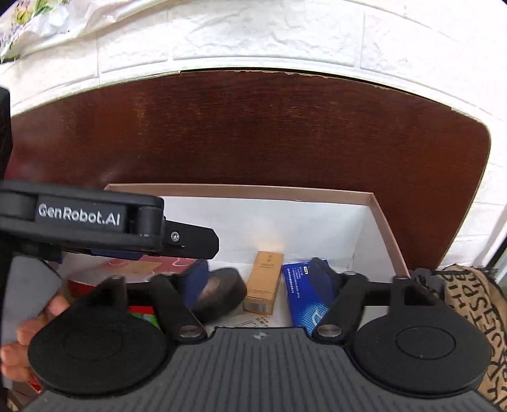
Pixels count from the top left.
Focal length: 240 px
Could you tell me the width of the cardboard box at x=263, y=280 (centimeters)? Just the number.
3.2

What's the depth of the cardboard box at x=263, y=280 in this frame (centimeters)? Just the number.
24.4

